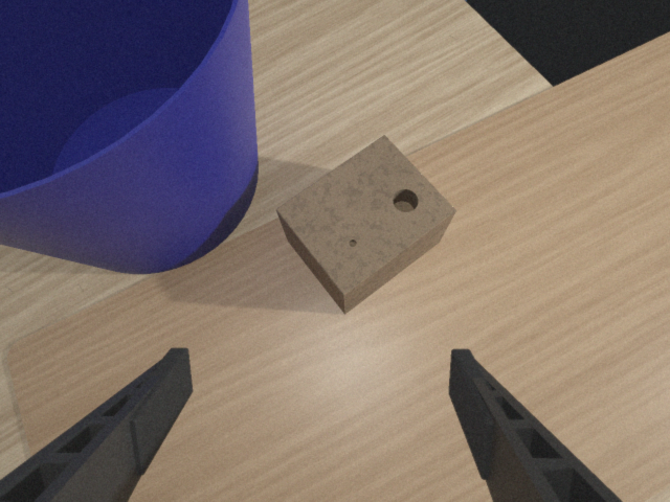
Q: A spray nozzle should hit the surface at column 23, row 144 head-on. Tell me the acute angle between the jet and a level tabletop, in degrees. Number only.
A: 9
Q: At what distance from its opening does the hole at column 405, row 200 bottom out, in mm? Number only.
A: 16
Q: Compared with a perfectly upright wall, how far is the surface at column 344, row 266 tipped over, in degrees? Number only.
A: 90
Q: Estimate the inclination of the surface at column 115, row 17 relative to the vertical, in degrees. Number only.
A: 9
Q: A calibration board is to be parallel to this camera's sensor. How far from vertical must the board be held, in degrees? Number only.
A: 71
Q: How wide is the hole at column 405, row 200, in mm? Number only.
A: 15
